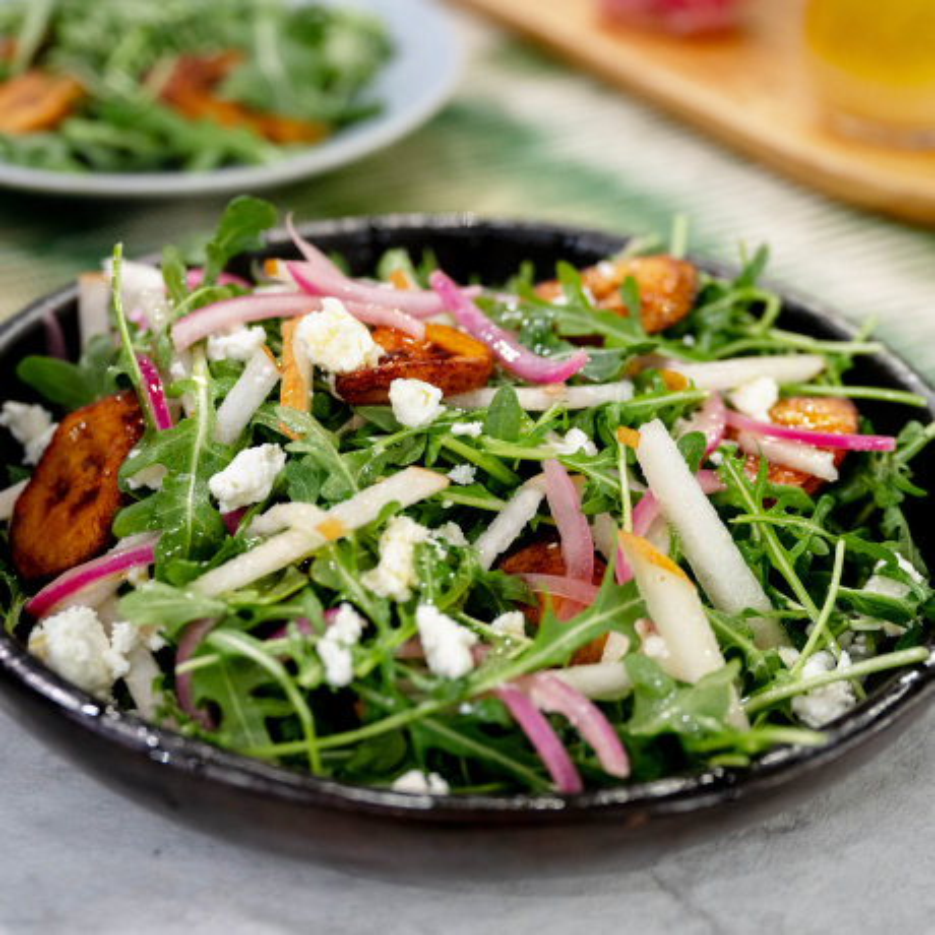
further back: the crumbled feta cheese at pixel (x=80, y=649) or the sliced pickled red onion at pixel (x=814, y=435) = the sliced pickled red onion
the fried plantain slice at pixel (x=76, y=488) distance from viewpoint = 45.3 centimeters
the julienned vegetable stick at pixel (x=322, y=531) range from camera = 41.3 centimeters
